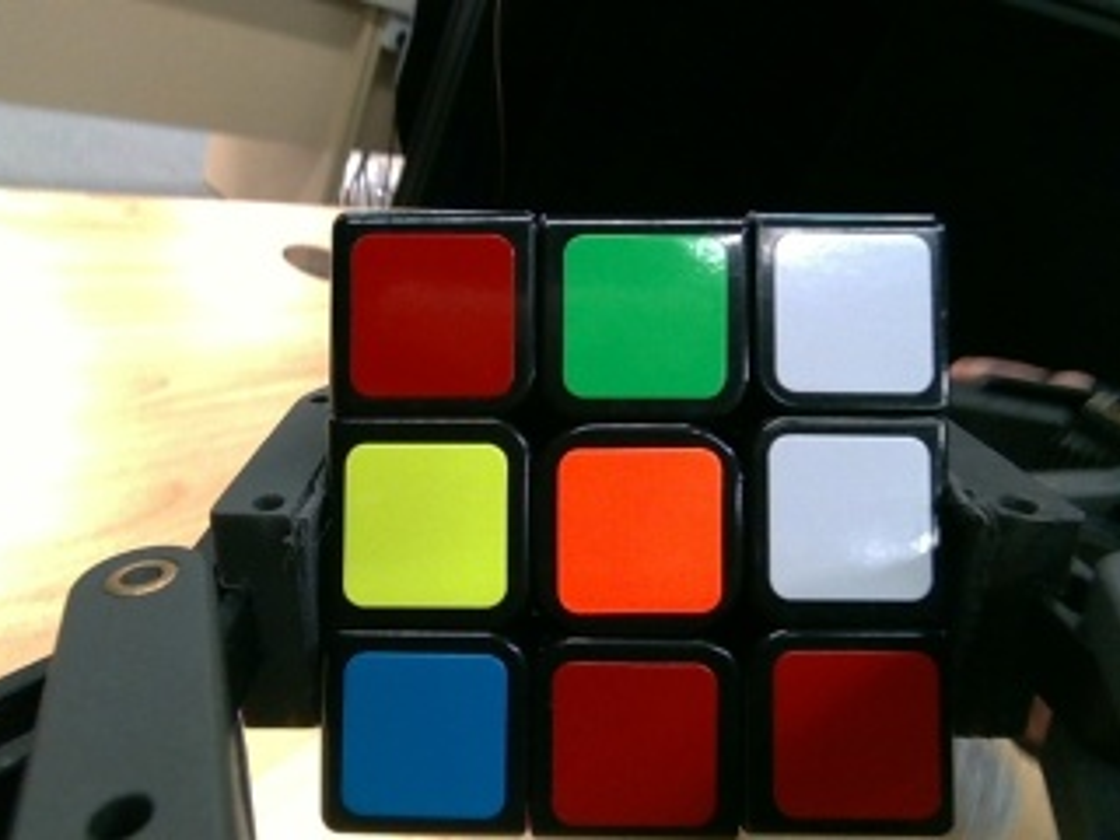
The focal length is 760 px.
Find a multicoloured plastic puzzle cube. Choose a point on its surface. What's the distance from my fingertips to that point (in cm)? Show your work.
Where the fingertips would meet: pixel (588, 470), depth ≈ 11.4 cm
Multicoloured plastic puzzle cube: pixel (635, 579), depth ≈ 7.9 cm
Forward = object depth - fingertip depth = 7.9 - 11.4 = -3.5 cm
Right of the fingertips ≈ 0.2 cm
Down from the fingertips ≈ 0.9 cm
Distance = √(forward² + right² + down²) = √((-3.5)² + 0.2² + 0.9²) = 3.6 cm
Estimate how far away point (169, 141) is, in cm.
178.0
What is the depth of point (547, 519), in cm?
8.0
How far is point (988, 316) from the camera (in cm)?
103.0
